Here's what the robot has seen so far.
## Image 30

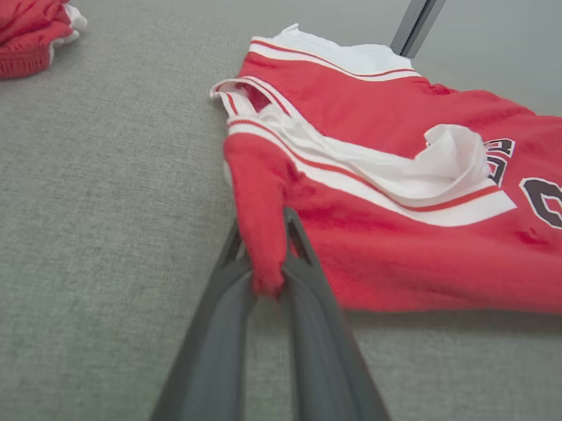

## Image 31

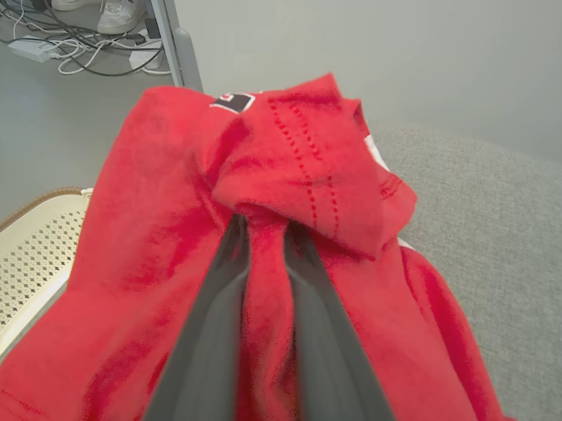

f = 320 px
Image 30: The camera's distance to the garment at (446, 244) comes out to 13.5 centimetres.
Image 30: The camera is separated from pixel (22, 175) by 14.6 centimetres.
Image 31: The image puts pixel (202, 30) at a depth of 63.1 centimetres.
